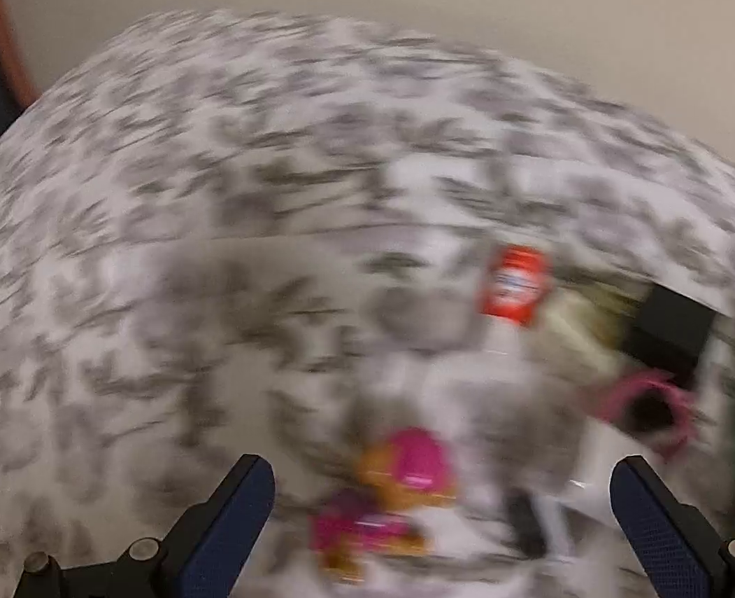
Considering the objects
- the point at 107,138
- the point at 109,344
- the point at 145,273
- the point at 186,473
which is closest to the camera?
the point at 186,473

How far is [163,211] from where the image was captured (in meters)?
0.299

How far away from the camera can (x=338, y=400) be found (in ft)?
0.733

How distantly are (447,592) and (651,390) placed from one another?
0.145m

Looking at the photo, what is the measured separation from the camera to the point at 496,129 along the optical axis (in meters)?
0.325

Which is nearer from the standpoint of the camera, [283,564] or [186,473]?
[283,564]

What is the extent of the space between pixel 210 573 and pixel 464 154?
307mm

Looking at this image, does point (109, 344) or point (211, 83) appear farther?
point (211, 83)

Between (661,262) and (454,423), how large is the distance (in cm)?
19.5

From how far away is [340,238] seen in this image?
272 mm

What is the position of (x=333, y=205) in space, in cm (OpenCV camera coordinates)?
(-2.4, -6.3, 28.9)

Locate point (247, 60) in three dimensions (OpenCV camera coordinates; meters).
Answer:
(-0.138, -0.257, 0.404)

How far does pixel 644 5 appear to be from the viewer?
0.907ft

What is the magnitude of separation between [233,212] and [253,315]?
8.7cm

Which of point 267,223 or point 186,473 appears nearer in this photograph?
point 186,473

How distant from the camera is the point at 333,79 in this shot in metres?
0.370

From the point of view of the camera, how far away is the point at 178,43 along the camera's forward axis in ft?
1.490

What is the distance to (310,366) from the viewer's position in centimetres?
23.3

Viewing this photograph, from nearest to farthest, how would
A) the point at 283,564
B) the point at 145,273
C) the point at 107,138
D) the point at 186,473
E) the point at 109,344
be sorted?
the point at 283,564 < the point at 186,473 < the point at 109,344 < the point at 145,273 < the point at 107,138

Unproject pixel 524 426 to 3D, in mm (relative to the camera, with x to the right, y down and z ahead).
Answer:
(82, 67, 210)

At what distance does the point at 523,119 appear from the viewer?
0.333 m

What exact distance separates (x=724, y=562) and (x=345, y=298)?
0.736 ft

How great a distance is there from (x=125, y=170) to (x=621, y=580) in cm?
47.0
